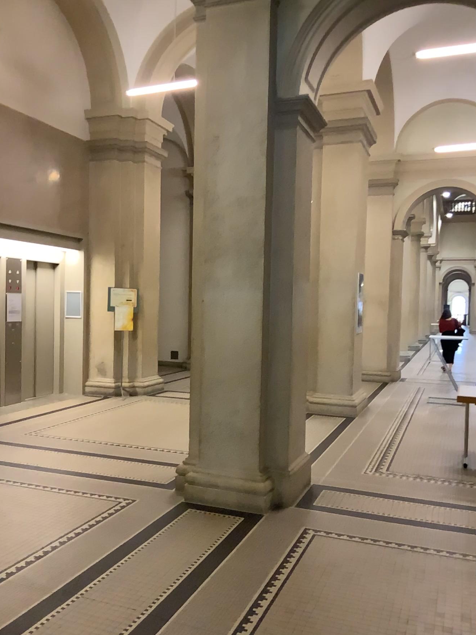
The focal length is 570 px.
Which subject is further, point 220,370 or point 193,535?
point 220,370

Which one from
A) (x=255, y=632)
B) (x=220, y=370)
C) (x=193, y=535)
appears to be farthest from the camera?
(x=220, y=370)

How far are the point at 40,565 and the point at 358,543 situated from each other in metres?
2.02

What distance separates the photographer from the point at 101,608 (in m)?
2.96

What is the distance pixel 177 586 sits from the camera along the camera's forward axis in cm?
319

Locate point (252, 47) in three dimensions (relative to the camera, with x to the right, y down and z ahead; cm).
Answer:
(12, -208, 443)

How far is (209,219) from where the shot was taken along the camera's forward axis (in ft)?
15.1

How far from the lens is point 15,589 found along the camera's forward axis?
3.13 meters

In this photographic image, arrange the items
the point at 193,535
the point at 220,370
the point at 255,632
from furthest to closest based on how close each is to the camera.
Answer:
the point at 220,370, the point at 193,535, the point at 255,632

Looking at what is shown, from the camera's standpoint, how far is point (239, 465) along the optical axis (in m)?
4.54

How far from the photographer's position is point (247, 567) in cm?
343

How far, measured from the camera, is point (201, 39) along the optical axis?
4.61 metres

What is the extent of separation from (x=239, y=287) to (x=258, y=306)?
216 mm

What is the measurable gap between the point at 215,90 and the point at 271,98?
47 cm

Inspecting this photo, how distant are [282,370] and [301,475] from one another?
36.5 inches

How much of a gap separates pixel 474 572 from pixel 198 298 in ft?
8.99

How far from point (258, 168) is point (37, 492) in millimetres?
3109

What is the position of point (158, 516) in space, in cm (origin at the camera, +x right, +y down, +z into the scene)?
(-58, 146, 421)

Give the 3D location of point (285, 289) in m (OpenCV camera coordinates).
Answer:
(0.38, -0.22, 4.54)

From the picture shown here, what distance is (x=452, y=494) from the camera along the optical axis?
470 cm

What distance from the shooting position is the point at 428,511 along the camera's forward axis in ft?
14.4

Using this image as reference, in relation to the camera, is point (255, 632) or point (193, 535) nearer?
point (255, 632)
